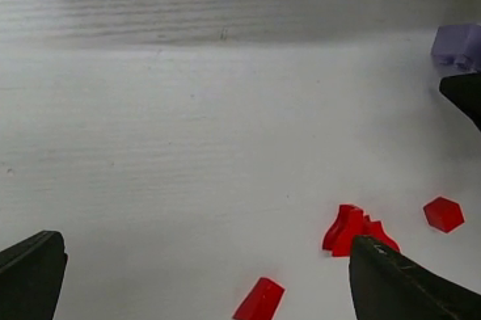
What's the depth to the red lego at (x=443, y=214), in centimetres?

35.0 cm.

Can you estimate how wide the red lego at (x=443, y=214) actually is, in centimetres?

2.4 cm.

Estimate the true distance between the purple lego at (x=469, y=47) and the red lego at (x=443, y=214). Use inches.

4.3 in.

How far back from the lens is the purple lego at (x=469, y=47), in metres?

0.314 m.

